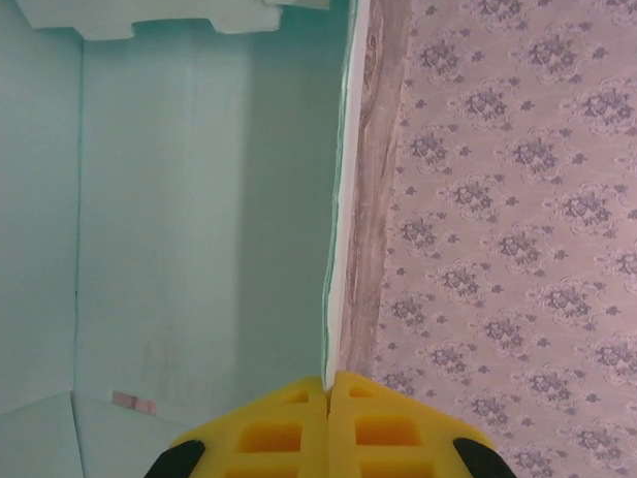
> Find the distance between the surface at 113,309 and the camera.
Its depth is about 12 cm.
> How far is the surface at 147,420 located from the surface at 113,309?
Straight line: 4 cm.
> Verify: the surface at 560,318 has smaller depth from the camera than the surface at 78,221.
Nope.
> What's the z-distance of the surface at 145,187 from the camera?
That's 12 cm.
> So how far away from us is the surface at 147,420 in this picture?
About 13 cm from the camera.
